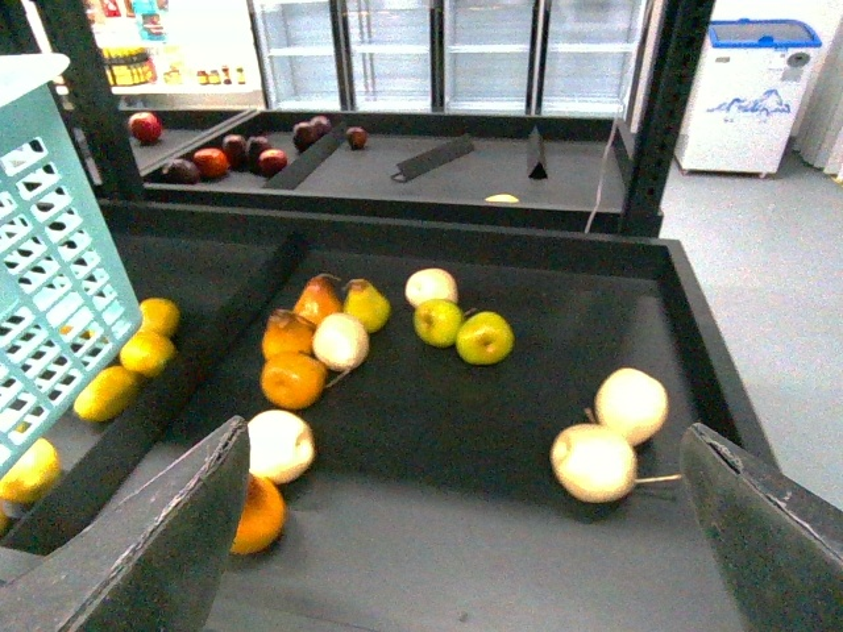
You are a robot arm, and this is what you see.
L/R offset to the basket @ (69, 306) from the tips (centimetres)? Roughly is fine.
Left 27 cm
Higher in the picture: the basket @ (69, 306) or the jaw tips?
The basket @ (69, 306)
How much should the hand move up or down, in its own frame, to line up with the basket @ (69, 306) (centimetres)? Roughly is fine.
Down 11 cm
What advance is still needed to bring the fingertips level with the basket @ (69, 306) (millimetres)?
258 mm
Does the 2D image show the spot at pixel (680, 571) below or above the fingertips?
Below
